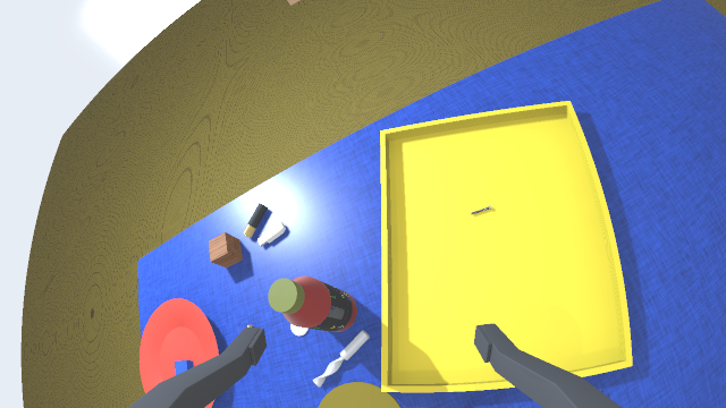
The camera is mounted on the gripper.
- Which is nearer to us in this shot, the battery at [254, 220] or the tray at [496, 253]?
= tray
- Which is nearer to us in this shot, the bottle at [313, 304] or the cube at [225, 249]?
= bottle
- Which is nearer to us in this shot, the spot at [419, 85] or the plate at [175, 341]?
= plate at [175, 341]
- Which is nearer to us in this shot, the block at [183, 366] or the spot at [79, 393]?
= block at [183, 366]
